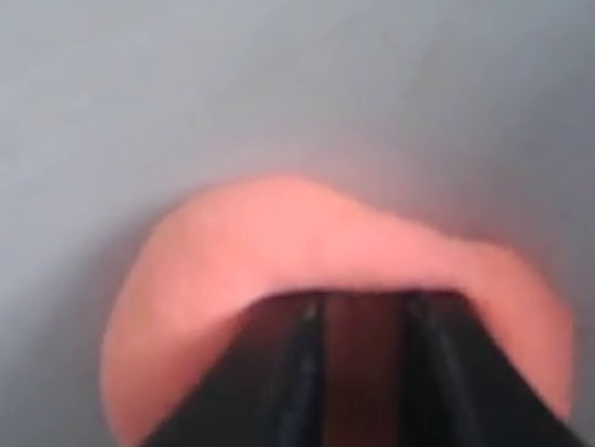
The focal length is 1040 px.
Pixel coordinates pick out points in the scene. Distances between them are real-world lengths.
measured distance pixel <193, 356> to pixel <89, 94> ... 0.03 m
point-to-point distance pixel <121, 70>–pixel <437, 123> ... 0.04 m
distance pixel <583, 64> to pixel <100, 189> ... 0.06 m
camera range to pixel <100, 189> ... 0.12 m
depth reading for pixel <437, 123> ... 0.12 m
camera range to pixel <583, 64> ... 0.11 m
